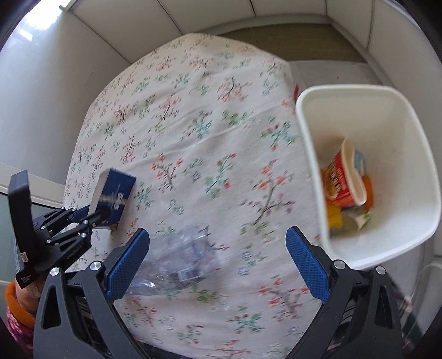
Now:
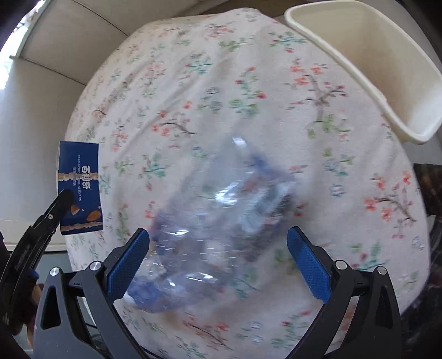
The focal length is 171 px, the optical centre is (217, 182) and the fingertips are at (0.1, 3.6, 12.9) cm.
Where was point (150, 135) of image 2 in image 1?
[149, 170]
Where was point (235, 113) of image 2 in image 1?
[204, 189]
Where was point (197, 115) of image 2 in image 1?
[181, 176]
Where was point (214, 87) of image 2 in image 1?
[201, 159]
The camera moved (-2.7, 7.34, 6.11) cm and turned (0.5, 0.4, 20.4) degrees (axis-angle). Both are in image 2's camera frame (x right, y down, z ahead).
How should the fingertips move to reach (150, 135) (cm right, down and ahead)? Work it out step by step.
In image 1: (149, 170)
Lens distortion: too large to triangulate
Depth by eye ≈ 17.5 cm
Right of the camera ≈ -7.4 cm
Down from the camera ≈ -5.3 cm
Offset = (right, down, depth) - fingertips = (-7.4, -5.3, 17.5) - (0.1, 3.6, 12.9) = (-7.5, -8.9, 4.6) cm
Is that point where the fingertips would close? no
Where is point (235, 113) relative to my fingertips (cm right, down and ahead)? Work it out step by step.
In image 1: (204, 189)
Lens distortion: too large to triangulate
Depth by eye ≈ 13.6 cm
Right of the camera ≈ 1.5 cm
Down from the camera ≈ -5.9 cm
Offset = (right, down, depth) - fingertips = (1.5, -5.9, 13.6) - (0.1, 3.6, 12.9) = (1.4, -9.5, 0.7) cm
Is that point where the fingertips would close? no
